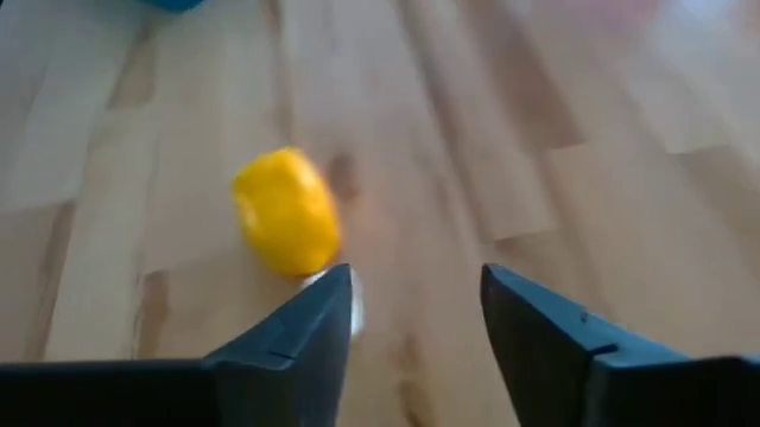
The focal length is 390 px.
Query: Shift needed to aim at the yellow lemon, excluding any forward motion? [centimeters]
Result: 5.8 cm left, then 0.5 cm up
Query: Distance the end effector must still advance to come level with the yellow lemon? [centimeters]
Result: approx. 6.8 cm
